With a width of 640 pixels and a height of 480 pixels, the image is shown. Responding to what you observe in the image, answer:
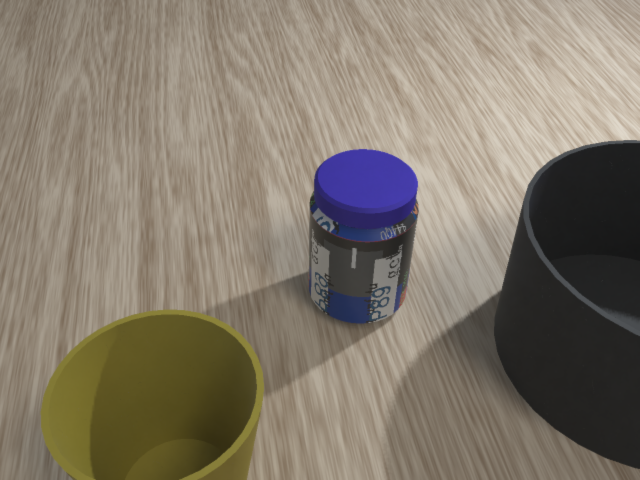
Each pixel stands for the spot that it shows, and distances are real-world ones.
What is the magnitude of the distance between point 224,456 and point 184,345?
0.250ft

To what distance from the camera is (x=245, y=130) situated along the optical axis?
0.58 m

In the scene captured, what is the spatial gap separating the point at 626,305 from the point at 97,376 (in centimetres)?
32.4

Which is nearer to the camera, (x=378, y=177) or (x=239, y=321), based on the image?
(x=378, y=177)

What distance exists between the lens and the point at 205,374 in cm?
33.3

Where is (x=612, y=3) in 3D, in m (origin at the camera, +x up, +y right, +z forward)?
(0.274, 0.338, 0.792)

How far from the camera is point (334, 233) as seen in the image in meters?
0.38

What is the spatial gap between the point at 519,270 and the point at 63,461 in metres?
0.24

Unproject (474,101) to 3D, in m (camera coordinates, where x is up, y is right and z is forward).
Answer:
(0.127, 0.141, 0.626)

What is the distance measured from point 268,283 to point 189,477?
0.21m

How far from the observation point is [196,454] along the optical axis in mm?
356

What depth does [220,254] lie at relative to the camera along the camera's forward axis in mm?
472

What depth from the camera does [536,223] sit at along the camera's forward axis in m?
0.42

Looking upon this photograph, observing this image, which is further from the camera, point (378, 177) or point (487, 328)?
point (487, 328)

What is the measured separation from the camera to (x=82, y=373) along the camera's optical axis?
0.997 ft

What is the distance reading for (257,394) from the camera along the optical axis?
28.4cm

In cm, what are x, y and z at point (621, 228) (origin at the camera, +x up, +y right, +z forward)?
(0.8, 20.1, 45.6)

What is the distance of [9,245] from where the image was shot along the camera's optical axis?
474 mm

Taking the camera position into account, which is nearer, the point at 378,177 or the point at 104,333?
the point at 104,333

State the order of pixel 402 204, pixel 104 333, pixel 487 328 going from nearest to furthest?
pixel 104 333, pixel 402 204, pixel 487 328

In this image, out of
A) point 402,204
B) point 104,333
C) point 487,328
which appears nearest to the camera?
point 104,333

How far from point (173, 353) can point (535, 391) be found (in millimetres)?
197

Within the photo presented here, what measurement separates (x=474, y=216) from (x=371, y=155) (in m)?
0.14
